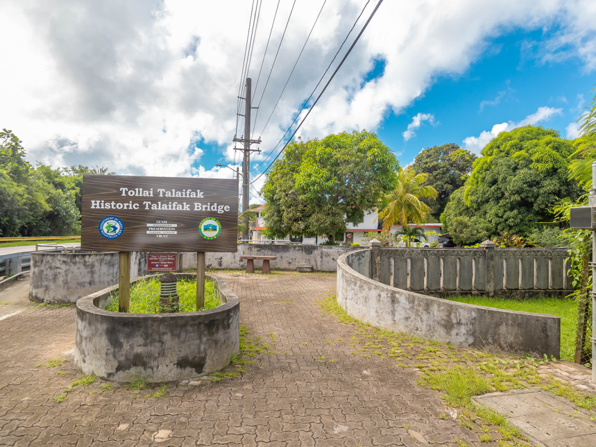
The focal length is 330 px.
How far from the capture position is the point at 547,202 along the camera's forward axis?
20540 mm

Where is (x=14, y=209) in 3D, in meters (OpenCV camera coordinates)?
(-22.10, -1.11, 26.08)

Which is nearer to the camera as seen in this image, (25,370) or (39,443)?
(39,443)

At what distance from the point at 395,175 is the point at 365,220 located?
18583 millimetres

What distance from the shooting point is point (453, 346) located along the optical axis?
4731 millimetres

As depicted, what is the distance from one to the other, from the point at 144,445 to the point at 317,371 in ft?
6.68

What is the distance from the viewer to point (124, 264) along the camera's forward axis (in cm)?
451

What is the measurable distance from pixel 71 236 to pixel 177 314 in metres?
39.1

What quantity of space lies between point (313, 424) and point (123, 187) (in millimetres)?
3693

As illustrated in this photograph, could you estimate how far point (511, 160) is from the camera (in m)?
22.2

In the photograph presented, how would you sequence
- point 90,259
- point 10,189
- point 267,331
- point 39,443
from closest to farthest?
point 39,443 < point 267,331 < point 90,259 < point 10,189

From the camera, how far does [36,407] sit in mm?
3139

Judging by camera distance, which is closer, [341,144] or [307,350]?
[307,350]

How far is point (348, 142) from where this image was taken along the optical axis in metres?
16.9

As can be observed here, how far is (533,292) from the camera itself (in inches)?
365

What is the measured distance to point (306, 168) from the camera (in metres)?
15.7

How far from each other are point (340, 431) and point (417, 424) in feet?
2.29

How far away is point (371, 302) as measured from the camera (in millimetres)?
5920

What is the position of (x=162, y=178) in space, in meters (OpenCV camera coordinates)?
(-1.84, -0.61, 4.55)

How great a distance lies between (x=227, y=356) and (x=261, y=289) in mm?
5643

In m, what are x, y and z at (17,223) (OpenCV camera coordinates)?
(-22.97, -0.03, 27.38)

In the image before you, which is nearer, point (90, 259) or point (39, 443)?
point (39, 443)

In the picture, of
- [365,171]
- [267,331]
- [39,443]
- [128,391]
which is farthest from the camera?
[365,171]
